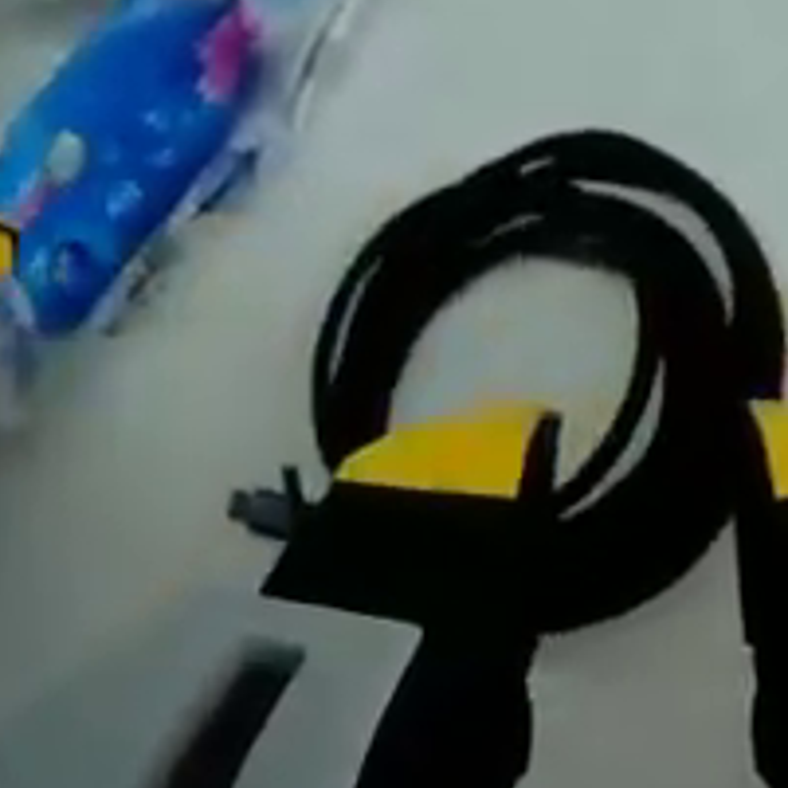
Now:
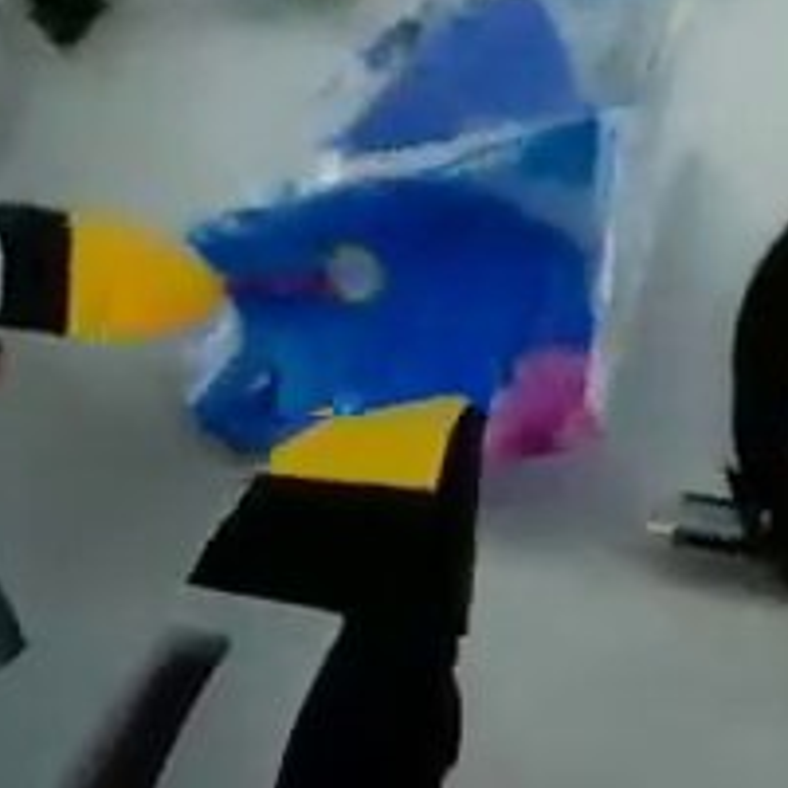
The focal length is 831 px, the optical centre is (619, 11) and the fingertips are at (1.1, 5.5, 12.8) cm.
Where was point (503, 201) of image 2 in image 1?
[157, 205]
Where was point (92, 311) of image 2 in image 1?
out of view
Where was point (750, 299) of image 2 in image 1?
[334, 307]
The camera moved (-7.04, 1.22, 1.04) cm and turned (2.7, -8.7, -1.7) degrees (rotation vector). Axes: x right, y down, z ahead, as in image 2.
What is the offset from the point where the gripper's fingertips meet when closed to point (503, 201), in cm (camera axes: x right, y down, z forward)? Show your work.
Same point in image 1: (157, 205)
Lens distortion: too large to triangulate
Depth by eye ~ 17.2 cm
Right of the camera ~ -2.4 cm
Down from the camera ~ 4.1 cm
From the fingertips = (right, down, depth) - fingertips = (-2.4, 4.1, 17.2) - (1.1, 5.5, 12.8) = (-3.5, -1.4, 4.4) cm
Would the fingertips close on that exact spot? no
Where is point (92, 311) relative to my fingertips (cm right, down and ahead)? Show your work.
Same point in image 1: out of view, so can't triangulate
Depth by eye ~ 15.9 cm
Right of the camera ~ -12.5 cm
Down from the camera ~ 7.1 cm
From the fingertips = (right, down, depth) - fingertips = (-12.5, 7.1, 15.9) - (1.1, 5.5, 12.8) = (-13.6, 1.6, 3.1) cm
Would the fingertips close on that exact spot? no
